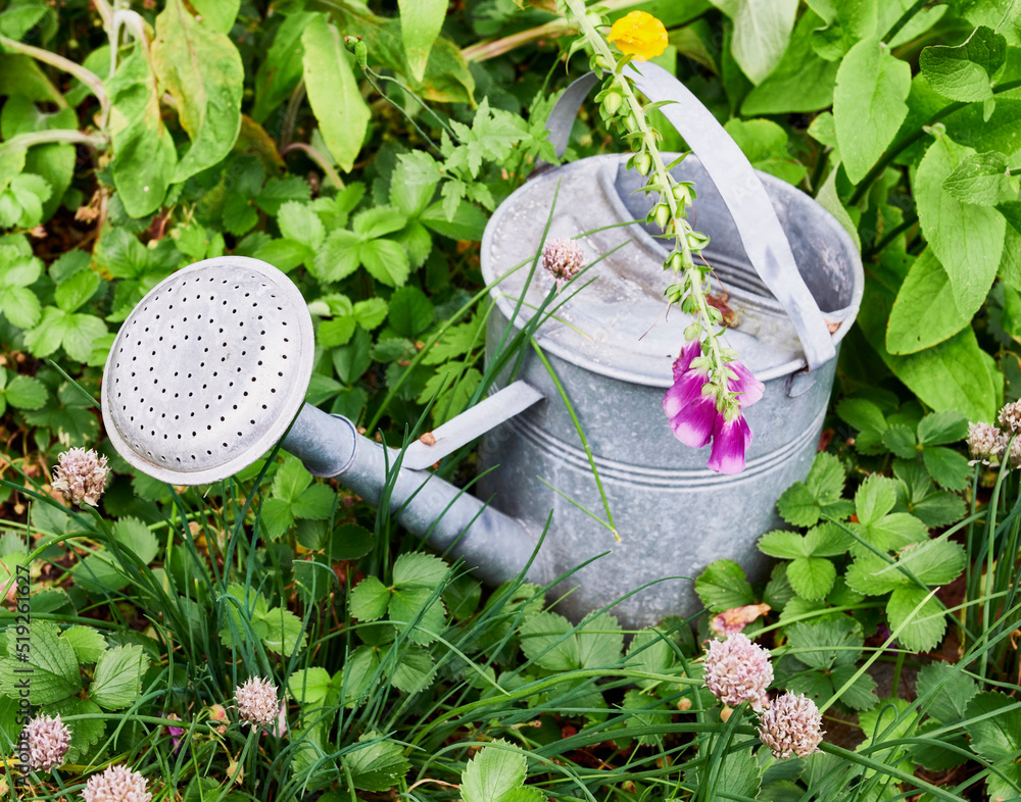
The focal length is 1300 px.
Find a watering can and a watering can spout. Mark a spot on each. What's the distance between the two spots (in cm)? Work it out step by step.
Watering can: at (536, 416), depth ≈ 80.4 cm
Watering can spout: at (421, 495), depth ≈ 77.2 cm
Gap across the image ≈ 8.3 cm
Depth gap = 80.4 - 77.2 = 3.2 cm
Distance = √(gap across the image² + depth gap²) = √(8.3² + 3.2²) = 8.9 cm
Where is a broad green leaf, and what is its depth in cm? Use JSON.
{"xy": [959, 227], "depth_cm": 83.1}
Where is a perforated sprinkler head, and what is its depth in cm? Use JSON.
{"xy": [208, 370], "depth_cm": 62.6}
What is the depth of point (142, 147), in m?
0.976
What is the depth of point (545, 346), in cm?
75.8
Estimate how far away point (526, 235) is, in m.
0.839
